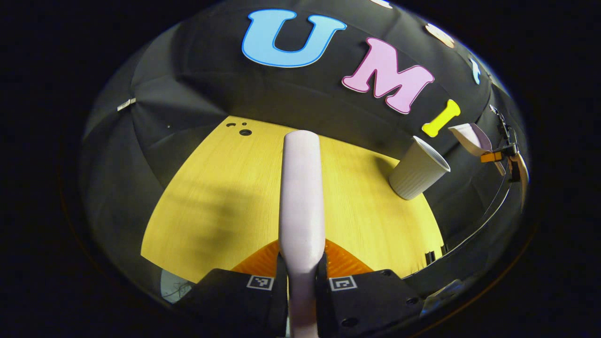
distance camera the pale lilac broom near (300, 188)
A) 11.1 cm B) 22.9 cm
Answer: A
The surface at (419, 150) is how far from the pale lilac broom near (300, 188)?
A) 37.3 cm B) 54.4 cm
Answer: B
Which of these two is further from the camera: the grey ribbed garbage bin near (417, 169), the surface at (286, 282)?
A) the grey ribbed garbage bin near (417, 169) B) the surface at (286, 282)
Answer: A
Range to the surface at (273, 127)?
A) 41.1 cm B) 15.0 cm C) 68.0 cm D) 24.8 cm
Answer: C
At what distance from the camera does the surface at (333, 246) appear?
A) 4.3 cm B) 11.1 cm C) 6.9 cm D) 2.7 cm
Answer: B
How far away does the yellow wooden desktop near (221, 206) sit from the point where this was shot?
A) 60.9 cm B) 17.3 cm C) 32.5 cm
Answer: C
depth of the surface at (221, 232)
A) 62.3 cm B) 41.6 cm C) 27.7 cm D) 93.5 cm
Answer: C
